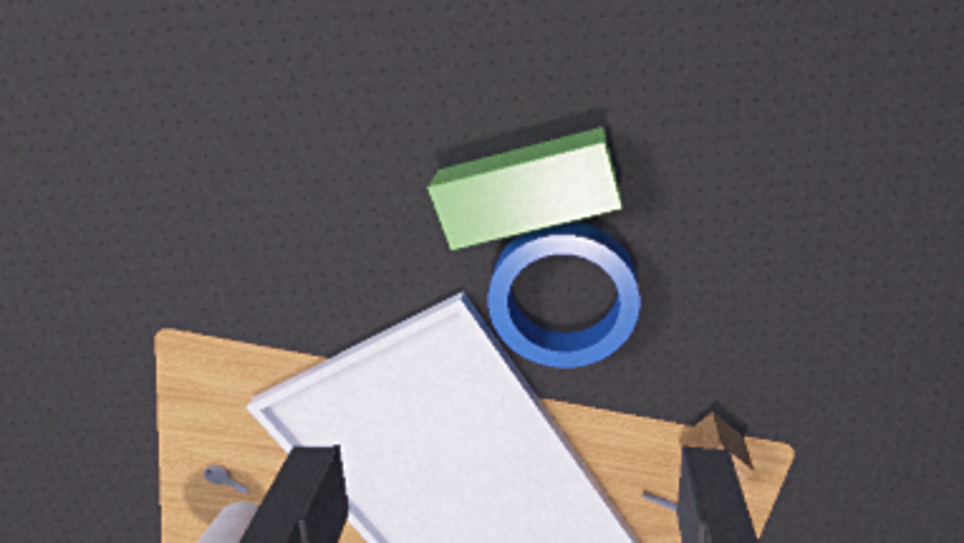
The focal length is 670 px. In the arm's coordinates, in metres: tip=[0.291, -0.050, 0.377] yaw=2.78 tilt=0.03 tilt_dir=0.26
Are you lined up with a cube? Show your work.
Cube: at (720, 435)
Spot straight below the gripper: (561, 128)
Error right in the image ≈ 0.117 m
Error up in the image ≈ -0.222 m
Image right, in the arm's axes = (cos(yaw), sin(yaw)) = (cos(2.78), sin(2.78)) = (-0.935, 0.354)
Image up, in the arm's axes = (-sin(yaw), cos(yaw)) = (-0.354, -0.935)
Move = error right × image right + error up × image up = 0.117 × (-0.935, 0.354) + (-0.222) × (-0.354, -0.935) = (-0.031, 0.249) m
New position = tip + move = (0.291, -0.050) + (-0.031, 0.249) = (0.260, 0.199) m
Length of the move = √((-0.031)² + 0.249²) = 0.251 m
Lined up (within 0.02 m)? 0.251 ≥ 0.02, so no
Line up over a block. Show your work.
Block: at (526, 188)
Spot straight below the gripper: (561, 128)
Error right in the image ≈ -0.019 m
Error up in the image ≈ -0.028 m
Image right, in the arm's axes = (cos(yaw), sin(yaw)) = (cos(2.78), sin(2.78)) = (-0.935, 0.354)
Image up, in the arm's axes = (-sin(yaw), cos(yaw)) = (-0.354, -0.935)
Move = error right × image right + error up × image up = -0.019 × (-0.935, 0.354) + (-0.028) × (-0.354, -0.935) = (0.028, 0.019) m
New position = tip + move = (0.291, -0.050) + (0.028, 0.019) = (0.319, -0.031) m
Length of the move = √(0.028² + 0.019²) = 0.034 m
Lined up before moving (within 0.02 m)? 0.034 ≥ 0.02, so no
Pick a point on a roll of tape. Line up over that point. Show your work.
Roll of tape: at (553, 342)
Spot straight below the gripper: (561, 128)
Error right in the image ≈ -0.004 m
Error up in the image ≈ -0.152 m
Image right, in the arm's axes = (cos(yaw), sin(yaw)) = (cos(2.78), sin(2.78)) = (-0.935, 0.354)
Image up, in the arm's axes = (-sin(yaw), cos(yaw)) = (-0.354, -0.935)
Move = error right × image right + error up × image up = -0.004 × (-0.935, 0.354) + (-0.152) × (-0.354, -0.935) = (0.058, 0.141) m
New position = tip + move = (0.291, -0.050) + (0.058, 0.141) = (0.349, 0.091) m
Length of the move = √(0.058² + 0.141²) = 0.152 m
Lined up before moving (within 0.02 m)? 0.152 ≥ 0.02, so no
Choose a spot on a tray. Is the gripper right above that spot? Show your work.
Tray: at (463, 478)
Spot straight below the gripper: (561, 128)
Error right in the image ≈ -0.078 m
Error up in the image ≈ -0.288 m
Image right, in the arm's axes = (cos(yaw), sin(yaw)) = (cos(2.78), sin(2.78)) = (-0.935, 0.354)
Image up, in the arm's axes = (-sin(yaw), cos(yaw)) = (-0.354, -0.935)
Move = error right × image right + error up × image up = -0.078 × (-0.935, 0.354) + (-0.288) × (-0.354, -0.935) = (0.175, 0.242) m
New position = tip + move = (0.291, -0.050) + (0.175, 0.242) = (0.466, 0.192) m
Length of the move = √(0.175² + 0.242²) = 0.299 m
Lined up (within 0.02 m)? 0.299 ≥ 0.02, so no
